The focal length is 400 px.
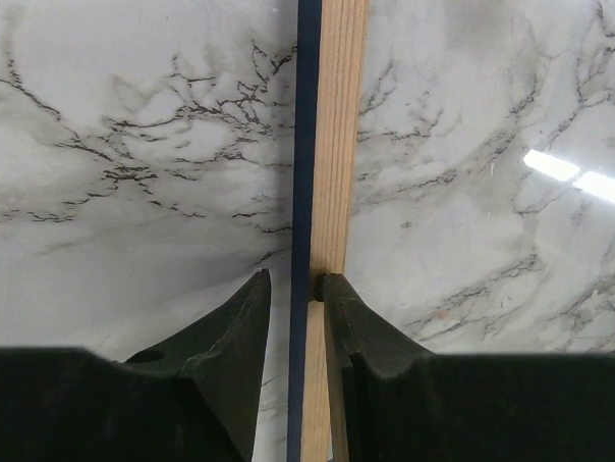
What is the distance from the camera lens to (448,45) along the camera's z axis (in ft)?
0.50

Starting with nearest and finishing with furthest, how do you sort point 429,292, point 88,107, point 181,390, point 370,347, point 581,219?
point 181,390, point 370,347, point 88,107, point 429,292, point 581,219

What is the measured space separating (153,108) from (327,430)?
0.15m

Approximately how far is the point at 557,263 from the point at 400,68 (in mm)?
174

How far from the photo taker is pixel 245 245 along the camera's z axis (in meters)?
0.15

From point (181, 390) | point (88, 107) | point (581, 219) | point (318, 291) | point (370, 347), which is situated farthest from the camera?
point (581, 219)

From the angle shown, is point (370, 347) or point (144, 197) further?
point (144, 197)

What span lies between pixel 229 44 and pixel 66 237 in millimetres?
80

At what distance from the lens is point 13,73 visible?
0.11 metres

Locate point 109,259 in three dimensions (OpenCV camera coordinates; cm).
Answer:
(-6.7, 1.0, 13.6)

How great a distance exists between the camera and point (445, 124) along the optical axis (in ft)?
0.55

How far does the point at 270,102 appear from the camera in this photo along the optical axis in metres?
0.14

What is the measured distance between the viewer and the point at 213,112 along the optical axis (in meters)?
0.13

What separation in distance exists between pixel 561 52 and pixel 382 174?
10.1 cm

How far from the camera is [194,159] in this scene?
0.438 feet

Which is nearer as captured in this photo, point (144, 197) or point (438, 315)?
point (144, 197)

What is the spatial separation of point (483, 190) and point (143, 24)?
0.519 ft

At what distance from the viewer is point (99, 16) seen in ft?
0.36

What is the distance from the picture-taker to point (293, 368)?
18.2 cm

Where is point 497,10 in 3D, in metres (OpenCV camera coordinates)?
(0.075, -0.087, 0.154)

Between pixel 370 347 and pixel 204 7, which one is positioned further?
pixel 204 7

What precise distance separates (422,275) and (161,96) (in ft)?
0.47

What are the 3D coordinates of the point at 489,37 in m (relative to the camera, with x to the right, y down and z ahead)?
(0.073, -0.078, 0.158)
